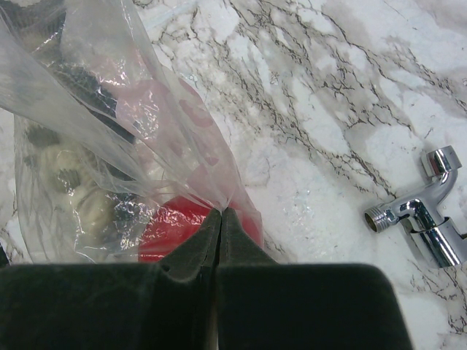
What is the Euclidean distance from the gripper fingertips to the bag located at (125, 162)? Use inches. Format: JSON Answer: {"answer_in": 4.8}
